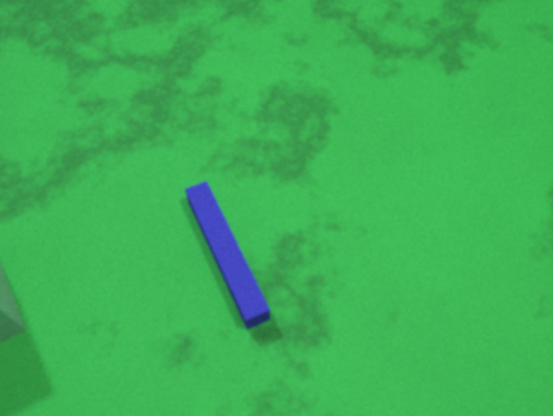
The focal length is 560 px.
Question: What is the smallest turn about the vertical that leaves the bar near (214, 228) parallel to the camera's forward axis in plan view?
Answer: 27 degrees.

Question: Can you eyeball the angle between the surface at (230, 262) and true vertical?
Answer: 90 degrees.

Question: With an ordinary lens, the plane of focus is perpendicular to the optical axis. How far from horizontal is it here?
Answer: 31 degrees.

